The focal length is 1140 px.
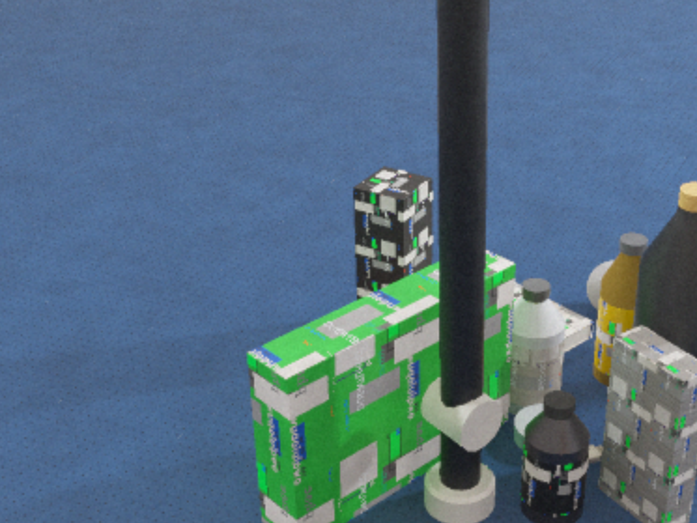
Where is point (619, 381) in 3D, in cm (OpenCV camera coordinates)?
(25.5, 11.4, 106.2)

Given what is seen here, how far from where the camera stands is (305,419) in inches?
39.99

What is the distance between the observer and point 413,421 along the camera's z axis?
112.5cm

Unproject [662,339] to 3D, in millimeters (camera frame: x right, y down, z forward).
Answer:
(291, 72, 1044)

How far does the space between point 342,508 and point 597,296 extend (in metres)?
0.474

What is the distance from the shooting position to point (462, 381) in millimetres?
1030

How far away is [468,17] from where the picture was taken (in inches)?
33.95

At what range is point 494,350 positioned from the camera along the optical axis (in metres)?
1.174

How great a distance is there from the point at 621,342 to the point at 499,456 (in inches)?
8.54

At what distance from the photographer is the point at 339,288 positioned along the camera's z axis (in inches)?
59.28

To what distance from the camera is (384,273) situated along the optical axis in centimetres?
133.8

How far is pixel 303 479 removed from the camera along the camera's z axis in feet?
3.424
